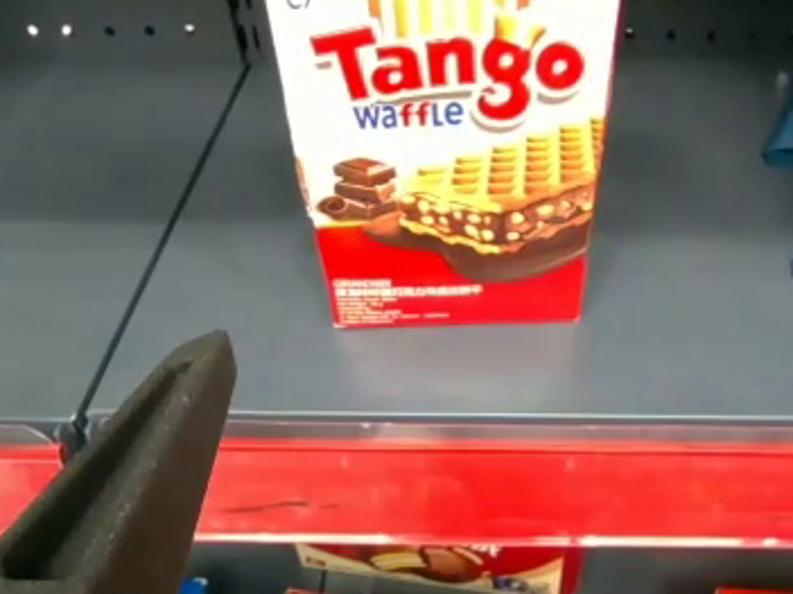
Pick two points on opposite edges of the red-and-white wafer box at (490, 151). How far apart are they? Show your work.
Physical size ~ 9.4 cm
Opposite edges: (294, 151), (602, 151)
Apparent size = 602 - 294 = 308 px
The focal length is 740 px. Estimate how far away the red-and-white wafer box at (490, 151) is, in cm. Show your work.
Depth = focal length * physical size / apparent size = 740 * 9.4 / 308 = 22.6 cm
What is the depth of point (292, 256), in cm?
31.1
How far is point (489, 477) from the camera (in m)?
0.25
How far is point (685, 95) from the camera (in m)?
0.40
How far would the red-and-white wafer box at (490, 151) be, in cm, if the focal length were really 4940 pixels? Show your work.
Depth = focal length * physical size / apparent size = 4940 * 9.4 / 308 = 150.8 cm
